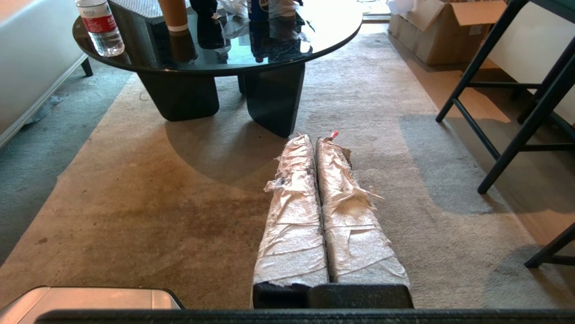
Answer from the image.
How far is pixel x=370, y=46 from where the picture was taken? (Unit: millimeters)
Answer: About 1808 mm
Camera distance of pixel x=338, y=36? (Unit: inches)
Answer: About 33.1 in
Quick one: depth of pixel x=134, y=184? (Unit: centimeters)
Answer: About 101.3 cm
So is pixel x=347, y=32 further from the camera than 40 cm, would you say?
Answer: Yes
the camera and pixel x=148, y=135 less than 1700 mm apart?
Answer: Yes
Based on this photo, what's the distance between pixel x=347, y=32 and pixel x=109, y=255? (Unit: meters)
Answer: About 0.948 m
